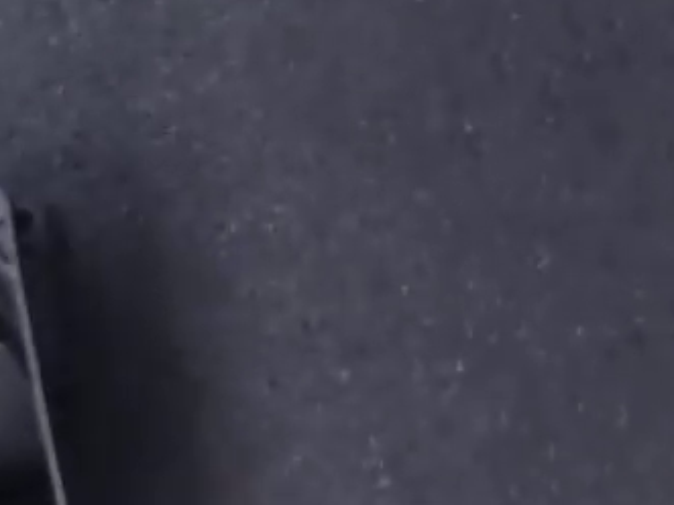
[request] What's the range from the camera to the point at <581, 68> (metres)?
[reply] 0.234 metres
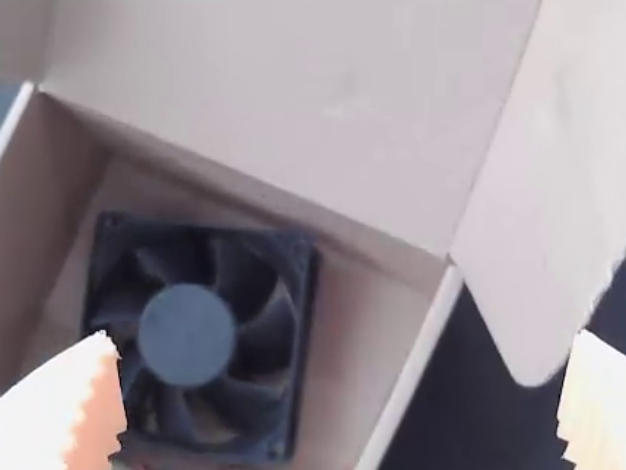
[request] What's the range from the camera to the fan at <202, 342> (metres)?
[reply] 0.313 metres
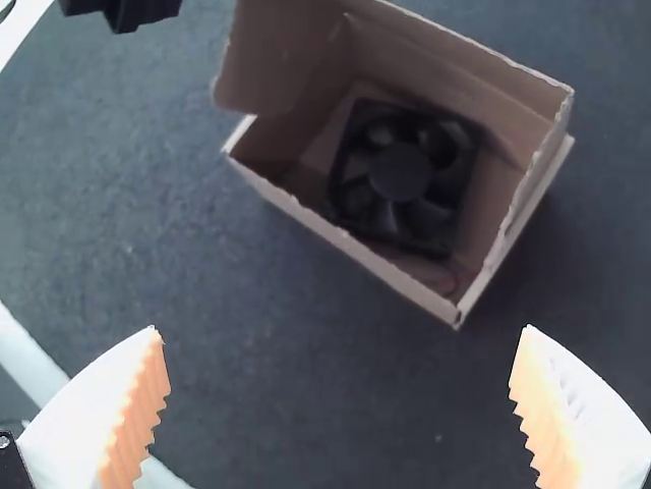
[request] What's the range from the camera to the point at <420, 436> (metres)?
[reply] 0.359 metres
